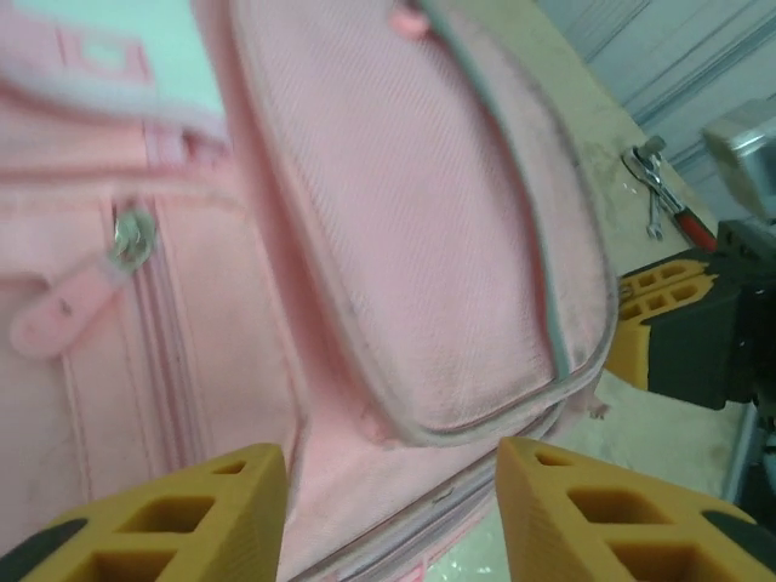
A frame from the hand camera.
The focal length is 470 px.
With the picture turned half a revolution, where would the gripper lie relative to the metal zip slider located at (46,326), right or left?
left

Nudging the metal zip slider located at (46,326) so it sits further from the image's vertical centre line means moving it which way, right or left?
left

